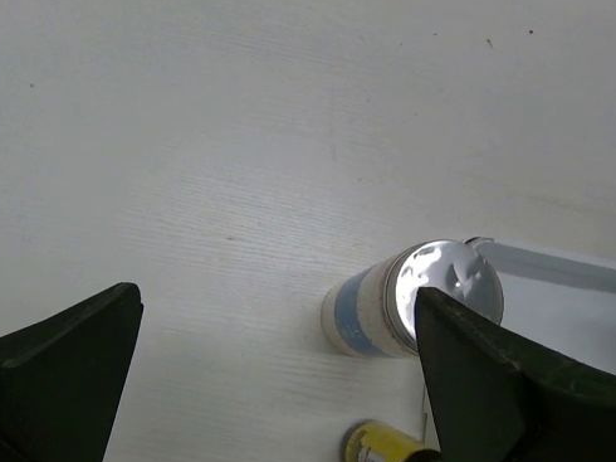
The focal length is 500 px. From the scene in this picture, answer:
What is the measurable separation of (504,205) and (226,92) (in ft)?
0.833

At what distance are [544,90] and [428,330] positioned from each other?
416 millimetres

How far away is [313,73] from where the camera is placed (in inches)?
16.66

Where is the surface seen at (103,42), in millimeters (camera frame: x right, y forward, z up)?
(-164, 392, 151)

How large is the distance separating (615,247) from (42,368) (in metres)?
0.476

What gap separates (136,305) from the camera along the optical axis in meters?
0.148

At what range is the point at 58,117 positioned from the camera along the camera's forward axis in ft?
1.213

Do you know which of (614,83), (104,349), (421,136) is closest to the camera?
(104,349)

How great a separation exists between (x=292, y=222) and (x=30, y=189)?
0.639 feet

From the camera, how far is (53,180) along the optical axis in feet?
1.174

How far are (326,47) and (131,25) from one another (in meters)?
0.163

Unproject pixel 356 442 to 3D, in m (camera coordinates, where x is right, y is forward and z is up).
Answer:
(0.032, 0.330, -0.142)

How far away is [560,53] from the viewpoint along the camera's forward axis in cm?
48.4

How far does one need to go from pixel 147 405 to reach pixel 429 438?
203mm

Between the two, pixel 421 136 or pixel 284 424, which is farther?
pixel 421 136

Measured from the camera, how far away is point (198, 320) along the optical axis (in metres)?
0.355

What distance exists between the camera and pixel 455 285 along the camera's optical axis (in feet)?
0.771

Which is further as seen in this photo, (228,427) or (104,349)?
(228,427)

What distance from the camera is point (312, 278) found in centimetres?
37.9

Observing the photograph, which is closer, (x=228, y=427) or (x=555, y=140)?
(x=228, y=427)

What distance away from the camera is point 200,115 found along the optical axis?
393 mm

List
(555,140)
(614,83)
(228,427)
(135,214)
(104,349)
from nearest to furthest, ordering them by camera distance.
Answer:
1. (104,349)
2. (228,427)
3. (135,214)
4. (555,140)
5. (614,83)

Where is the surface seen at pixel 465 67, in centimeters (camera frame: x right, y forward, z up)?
(14.4, 45.7, 14.9)
